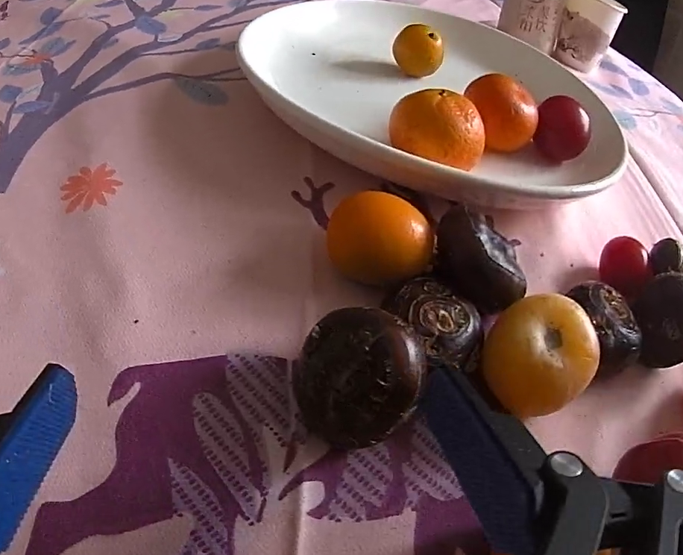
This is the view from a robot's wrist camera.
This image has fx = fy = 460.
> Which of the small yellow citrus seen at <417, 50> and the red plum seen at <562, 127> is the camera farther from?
The small yellow citrus.
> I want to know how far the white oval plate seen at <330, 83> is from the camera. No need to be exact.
Around 28 cm.
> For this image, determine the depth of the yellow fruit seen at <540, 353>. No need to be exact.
Around 14 cm.
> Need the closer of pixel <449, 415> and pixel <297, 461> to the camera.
Pixel <449, 415>.
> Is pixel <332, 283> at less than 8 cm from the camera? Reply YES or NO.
NO.
